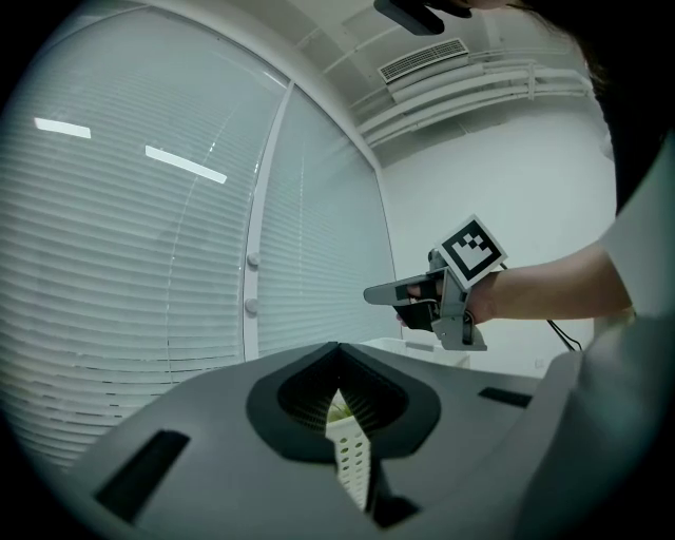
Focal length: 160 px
How far would I have to move to get from the surface at x=209, y=206 to the surface at x=316, y=222 in a straight line? Answer: 37.2cm.
Quick one: depth of the surface at x=198, y=280? Answer: 26.1cm.
What distance separates the surface at x=365, y=199 from the camera? Answer: 104.4cm.
